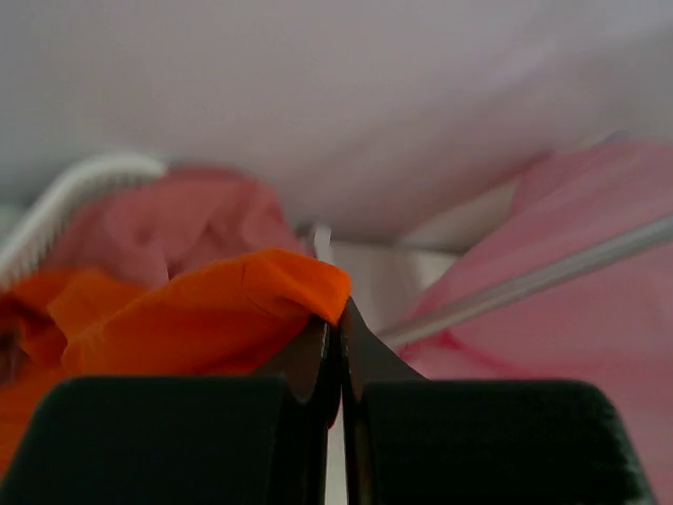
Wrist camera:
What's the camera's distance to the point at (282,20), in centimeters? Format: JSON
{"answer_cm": 30}
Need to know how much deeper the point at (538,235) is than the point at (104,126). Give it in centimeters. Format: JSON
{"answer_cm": 13}
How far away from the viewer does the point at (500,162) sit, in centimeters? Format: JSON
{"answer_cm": 57}
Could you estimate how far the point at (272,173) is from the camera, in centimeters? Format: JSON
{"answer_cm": 46}
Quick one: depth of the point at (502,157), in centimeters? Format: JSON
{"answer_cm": 55}
